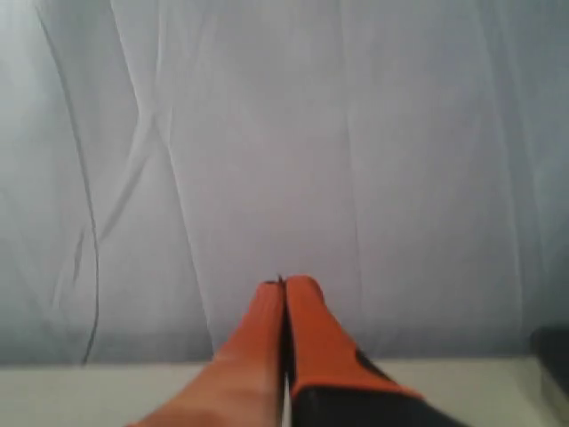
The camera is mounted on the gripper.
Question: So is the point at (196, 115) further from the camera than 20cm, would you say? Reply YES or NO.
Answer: YES.

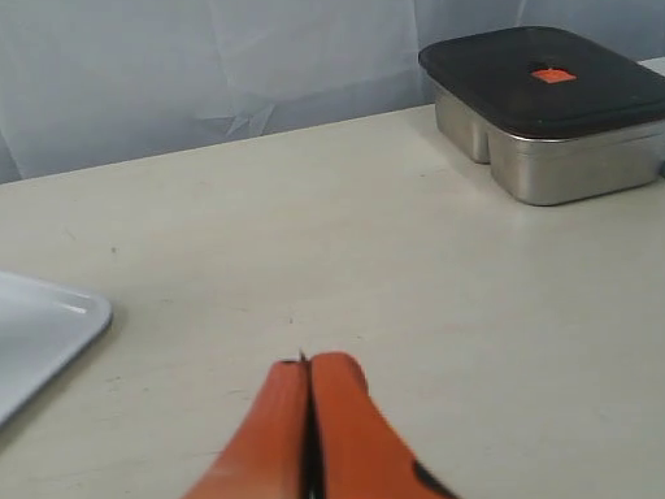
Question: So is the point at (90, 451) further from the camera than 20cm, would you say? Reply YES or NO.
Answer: YES.

